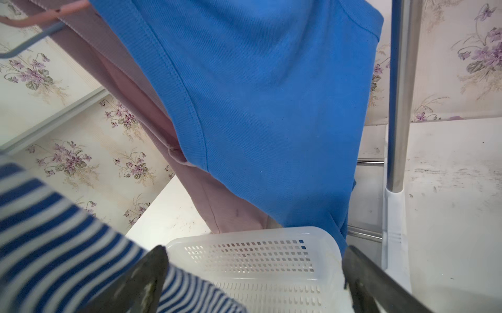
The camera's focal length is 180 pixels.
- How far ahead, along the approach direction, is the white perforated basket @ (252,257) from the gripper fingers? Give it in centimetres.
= 15.2
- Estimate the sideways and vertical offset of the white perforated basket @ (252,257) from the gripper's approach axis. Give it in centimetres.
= left: 0.2; down: 21.9
